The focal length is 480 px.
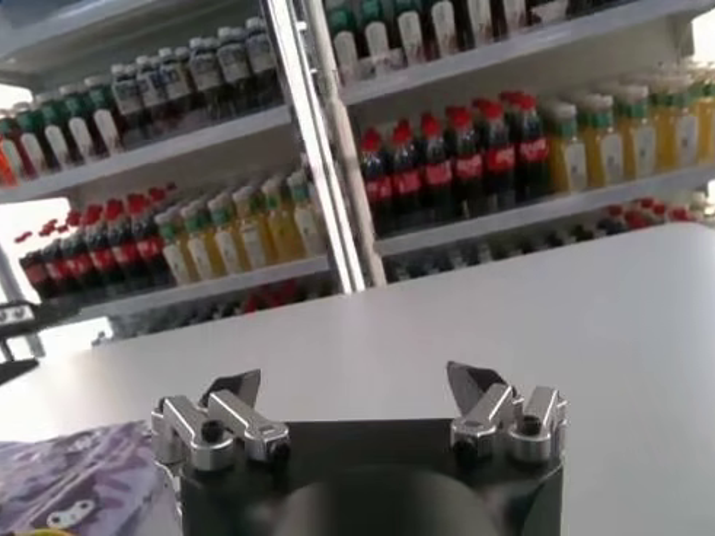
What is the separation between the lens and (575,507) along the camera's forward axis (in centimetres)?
25.8

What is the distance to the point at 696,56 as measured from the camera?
125.4cm

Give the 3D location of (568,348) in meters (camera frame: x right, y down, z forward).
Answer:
(0.175, 0.067, 0.400)

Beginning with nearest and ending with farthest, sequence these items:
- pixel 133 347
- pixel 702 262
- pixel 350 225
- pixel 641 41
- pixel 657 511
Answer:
pixel 657 511 → pixel 702 262 → pixel 133 347 → pixel 350 225 → pixel 641 41

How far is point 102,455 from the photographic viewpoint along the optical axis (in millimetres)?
381

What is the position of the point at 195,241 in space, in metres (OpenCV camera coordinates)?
(-0.411, -0.068, 1.196)

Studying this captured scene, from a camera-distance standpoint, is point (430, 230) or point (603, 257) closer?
point (603, 257)

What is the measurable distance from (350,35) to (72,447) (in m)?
0.969

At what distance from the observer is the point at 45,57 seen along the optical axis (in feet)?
4.209

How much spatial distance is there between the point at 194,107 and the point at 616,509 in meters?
1.180

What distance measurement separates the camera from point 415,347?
460mm

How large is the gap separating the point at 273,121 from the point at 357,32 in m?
0.275

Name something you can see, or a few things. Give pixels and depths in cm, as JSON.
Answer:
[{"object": "shirt", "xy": [19, 493], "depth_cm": 35.6}]

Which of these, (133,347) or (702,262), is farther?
(133,347)

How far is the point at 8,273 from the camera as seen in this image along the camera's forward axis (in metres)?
1.979

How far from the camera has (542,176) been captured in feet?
3.539

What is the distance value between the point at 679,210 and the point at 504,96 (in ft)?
1.583

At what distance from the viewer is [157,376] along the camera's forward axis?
1.794ft
